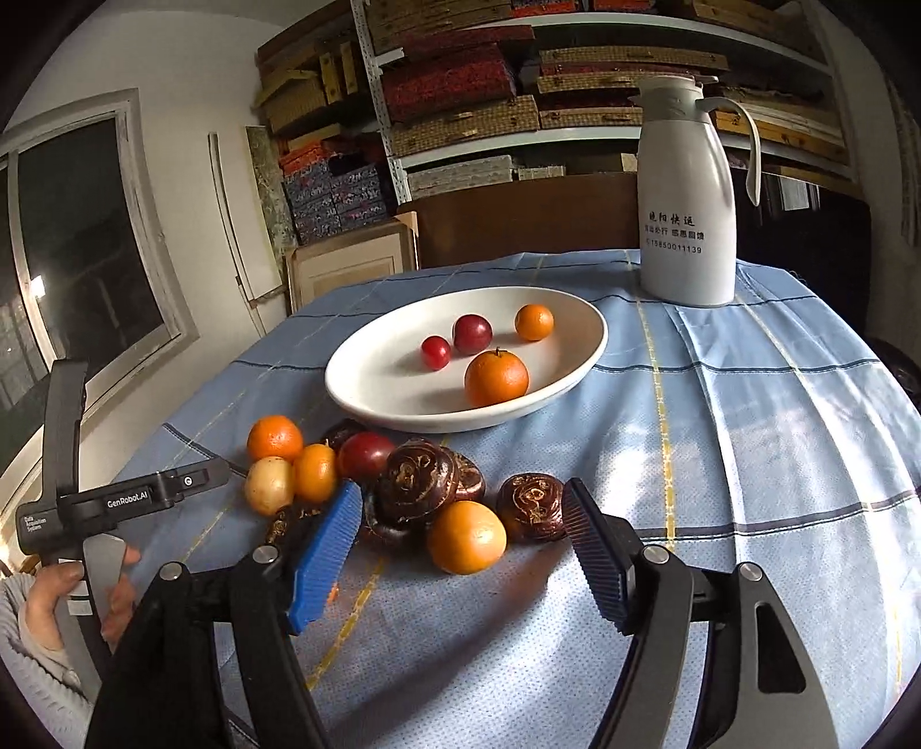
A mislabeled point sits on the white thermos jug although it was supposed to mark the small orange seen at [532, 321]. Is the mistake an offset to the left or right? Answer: right
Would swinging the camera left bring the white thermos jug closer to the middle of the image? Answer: no
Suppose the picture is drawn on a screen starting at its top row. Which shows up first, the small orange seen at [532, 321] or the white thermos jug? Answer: the white thermos jug
